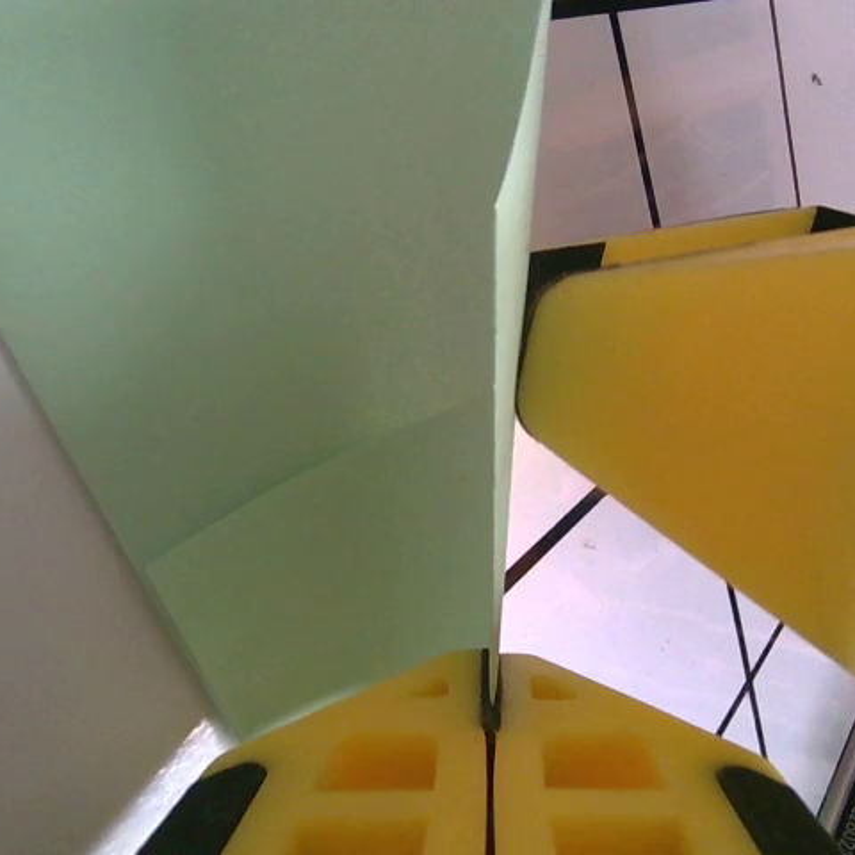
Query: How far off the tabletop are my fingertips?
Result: about 1.2 inches
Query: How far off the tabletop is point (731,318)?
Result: about 2.7 inches
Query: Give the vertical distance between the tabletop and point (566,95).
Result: about 0.0 inches
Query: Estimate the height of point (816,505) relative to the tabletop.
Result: about 2.9 inches
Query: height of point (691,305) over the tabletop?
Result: about 2.5 inches
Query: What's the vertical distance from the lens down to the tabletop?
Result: about 3.6 inches
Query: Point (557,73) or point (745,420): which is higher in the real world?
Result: point (745,420)
